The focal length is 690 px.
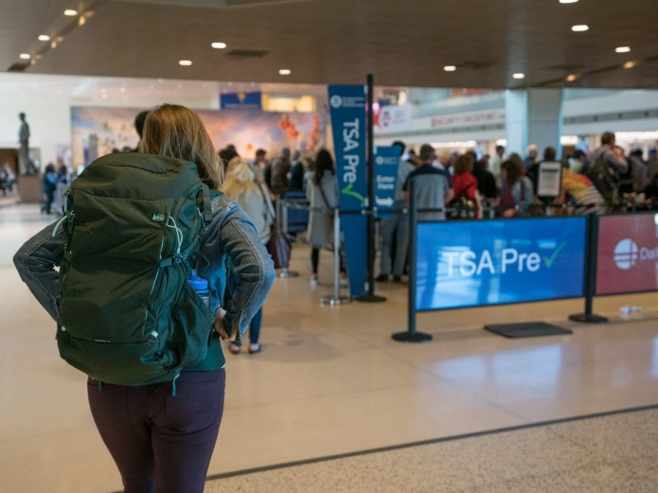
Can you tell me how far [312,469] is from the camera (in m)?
3.35

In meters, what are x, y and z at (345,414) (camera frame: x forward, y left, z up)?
(4.13, -0.10, -1.01)

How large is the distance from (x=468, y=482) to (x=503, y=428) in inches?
30.6

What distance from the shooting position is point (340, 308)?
7346 millimetres

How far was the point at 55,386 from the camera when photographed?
4651 millimetres

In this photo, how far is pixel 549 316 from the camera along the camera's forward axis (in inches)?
271

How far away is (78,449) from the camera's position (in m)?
3.59

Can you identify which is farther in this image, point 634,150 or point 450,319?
point 634,150

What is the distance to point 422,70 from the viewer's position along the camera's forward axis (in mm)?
13543

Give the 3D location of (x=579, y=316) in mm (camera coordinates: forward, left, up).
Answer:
(6672, -2379, -666)

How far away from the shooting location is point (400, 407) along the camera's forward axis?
426 centimetres

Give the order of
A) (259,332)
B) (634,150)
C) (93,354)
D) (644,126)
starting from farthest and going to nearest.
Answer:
(644,126)
(634,150)
(259,332)
(93,354)

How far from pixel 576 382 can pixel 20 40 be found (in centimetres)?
926

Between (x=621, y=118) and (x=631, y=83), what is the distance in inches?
399

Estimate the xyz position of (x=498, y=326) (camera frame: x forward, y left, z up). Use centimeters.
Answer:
(635, -154, -73)

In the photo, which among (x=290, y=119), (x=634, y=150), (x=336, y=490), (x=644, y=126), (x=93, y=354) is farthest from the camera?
(x=290, y=119)

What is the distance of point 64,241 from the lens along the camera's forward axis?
1.77m

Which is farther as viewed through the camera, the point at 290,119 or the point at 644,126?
the point at 290,119

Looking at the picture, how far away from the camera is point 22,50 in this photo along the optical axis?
11.2 m

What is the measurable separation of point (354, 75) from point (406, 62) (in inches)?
62.0

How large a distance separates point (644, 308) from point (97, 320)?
686 centimetres

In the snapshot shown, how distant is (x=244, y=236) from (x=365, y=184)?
19.0 ft
